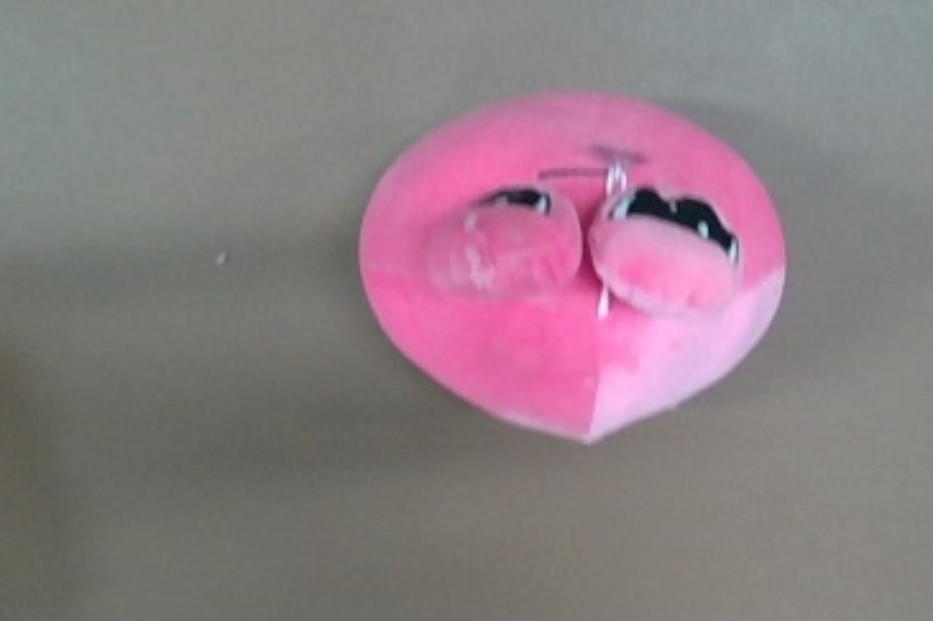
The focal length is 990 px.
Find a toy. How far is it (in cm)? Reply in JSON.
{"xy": [576, 264], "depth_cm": 34.3}
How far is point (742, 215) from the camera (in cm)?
41.6
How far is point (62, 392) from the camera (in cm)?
54.5
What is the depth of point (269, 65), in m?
0.504
